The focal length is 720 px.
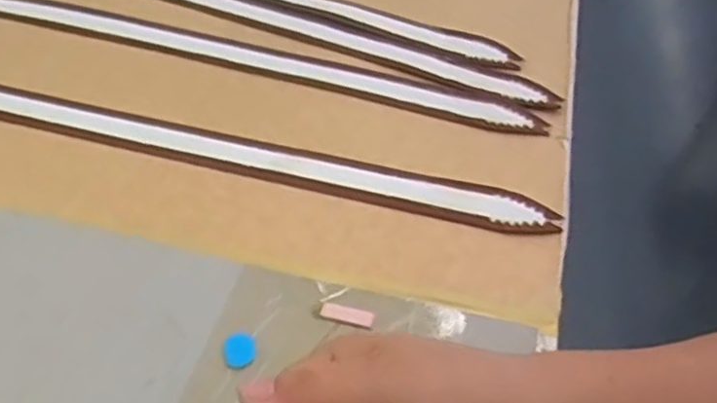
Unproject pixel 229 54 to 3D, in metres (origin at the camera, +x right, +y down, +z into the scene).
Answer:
(-0.107, -0.122, 0.584)

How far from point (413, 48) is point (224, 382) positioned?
32.7cm

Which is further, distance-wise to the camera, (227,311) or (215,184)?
(215,184)

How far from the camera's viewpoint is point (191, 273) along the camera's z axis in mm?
426

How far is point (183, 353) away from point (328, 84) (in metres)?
0.26

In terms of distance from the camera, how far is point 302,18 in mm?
617

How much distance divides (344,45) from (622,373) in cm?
36.3

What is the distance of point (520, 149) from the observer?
1.681 feet

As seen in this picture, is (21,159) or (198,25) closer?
(21,159)

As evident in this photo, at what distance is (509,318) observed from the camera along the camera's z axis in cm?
41.5

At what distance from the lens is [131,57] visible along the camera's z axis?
584mm

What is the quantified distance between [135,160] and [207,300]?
0.14m

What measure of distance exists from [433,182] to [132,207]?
202 millimetres

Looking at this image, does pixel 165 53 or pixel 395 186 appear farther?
pixel 165 53

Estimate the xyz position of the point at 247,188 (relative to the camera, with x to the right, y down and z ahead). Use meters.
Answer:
(-0.074, -0.009, 0.474)

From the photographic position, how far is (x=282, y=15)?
2.046ft

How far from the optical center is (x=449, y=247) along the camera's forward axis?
446 mm

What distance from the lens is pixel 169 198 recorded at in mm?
473

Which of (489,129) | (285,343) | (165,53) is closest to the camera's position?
(285,343)

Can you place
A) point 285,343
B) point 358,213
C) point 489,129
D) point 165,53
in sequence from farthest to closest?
point 165,53 → point 489,129 → point 358,213 → point 285,343

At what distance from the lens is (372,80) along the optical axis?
1.833 ft

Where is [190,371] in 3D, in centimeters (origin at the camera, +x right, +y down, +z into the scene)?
(-9.1, 9.2, 38.2)

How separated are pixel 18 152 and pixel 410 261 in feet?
0.96
